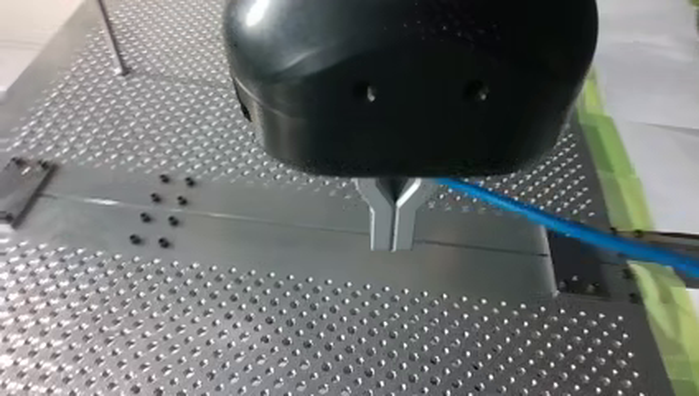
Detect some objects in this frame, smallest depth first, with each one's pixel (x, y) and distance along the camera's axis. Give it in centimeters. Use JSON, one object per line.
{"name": "green tape", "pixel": [671, 314], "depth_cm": 51.6}
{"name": "thin metal rod", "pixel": [119, 63], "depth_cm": 70.2}

